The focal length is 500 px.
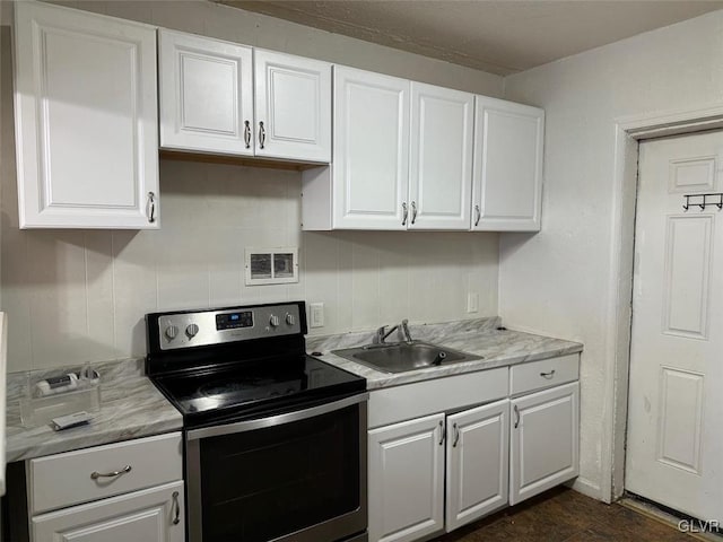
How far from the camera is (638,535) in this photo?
2.38 metres

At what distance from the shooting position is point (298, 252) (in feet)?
7.92

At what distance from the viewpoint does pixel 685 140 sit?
7.91 feet

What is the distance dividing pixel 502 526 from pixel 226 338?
1.62 m

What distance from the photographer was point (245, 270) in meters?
2.27

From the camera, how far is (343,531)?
192 centimetres

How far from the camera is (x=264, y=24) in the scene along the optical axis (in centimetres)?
225

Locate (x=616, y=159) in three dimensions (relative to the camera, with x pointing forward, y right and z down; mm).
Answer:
(2553, 1295, -566)

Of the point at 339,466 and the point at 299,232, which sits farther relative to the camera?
the point at 299,232

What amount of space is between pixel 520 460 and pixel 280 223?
1.66 metres

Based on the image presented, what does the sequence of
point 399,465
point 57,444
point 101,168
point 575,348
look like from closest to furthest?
point 57,444 < point 101,168 < point 399,465 < point 575,348

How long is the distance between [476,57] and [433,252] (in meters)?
1.11

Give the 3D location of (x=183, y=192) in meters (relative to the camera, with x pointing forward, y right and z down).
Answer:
(2.11, -0.75, -0.33)

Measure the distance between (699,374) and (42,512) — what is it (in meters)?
2.71

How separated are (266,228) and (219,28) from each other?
2.86 feet

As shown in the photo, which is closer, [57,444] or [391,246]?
[57,444]

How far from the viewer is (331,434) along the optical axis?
6.19 feet

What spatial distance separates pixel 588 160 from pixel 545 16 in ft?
2.64

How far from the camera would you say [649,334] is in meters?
2.59

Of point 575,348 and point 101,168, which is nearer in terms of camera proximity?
point 101,168

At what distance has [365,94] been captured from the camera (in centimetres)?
219

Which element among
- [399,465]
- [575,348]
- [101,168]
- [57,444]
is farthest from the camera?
[575,348]

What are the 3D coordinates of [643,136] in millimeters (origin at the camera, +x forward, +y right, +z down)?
(2521, 1416, -678)
